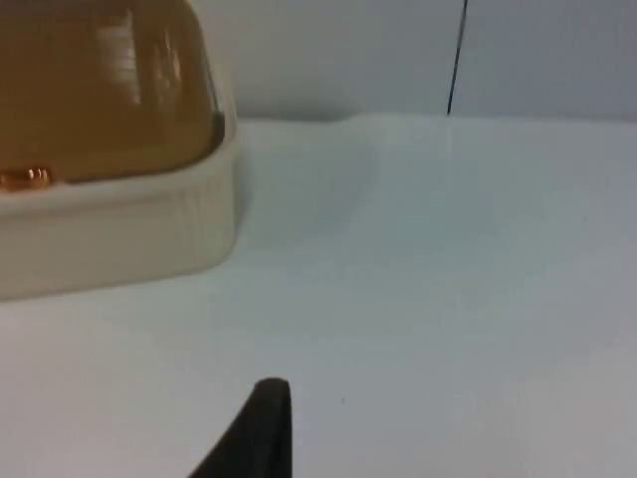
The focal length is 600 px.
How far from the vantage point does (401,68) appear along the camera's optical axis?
758 millimetres

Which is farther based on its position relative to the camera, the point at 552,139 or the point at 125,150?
the point at 552,139

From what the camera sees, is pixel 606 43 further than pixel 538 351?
Yes

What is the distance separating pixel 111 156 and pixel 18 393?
20.3 centimetres

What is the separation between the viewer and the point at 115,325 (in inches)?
21.20

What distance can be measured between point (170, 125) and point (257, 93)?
1.059ft

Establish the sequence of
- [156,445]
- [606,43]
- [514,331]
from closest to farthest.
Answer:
[156,445] < [514,331] < [606,43]

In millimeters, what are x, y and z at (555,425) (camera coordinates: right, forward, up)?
(178, 458, -127)

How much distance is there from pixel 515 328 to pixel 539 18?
38.5cm

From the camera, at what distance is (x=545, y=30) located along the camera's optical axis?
27.90 inches

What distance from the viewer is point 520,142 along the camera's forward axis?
2.391 ft

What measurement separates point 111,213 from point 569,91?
575mm

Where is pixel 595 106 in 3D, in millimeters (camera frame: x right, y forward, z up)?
(352, 776, 191)

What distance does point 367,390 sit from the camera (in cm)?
48.3

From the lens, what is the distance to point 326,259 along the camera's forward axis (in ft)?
1.947

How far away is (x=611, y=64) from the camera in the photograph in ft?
2.400

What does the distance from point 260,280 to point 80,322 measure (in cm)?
16.3

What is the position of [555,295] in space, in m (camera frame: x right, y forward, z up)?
(0.215, 0.552, -0.035)

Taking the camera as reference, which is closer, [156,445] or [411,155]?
[156,445]

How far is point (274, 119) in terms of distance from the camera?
78.1cm

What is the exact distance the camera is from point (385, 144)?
2.403 feet

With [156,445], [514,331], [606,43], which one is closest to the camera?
[156,445]

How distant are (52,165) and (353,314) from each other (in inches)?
10.93
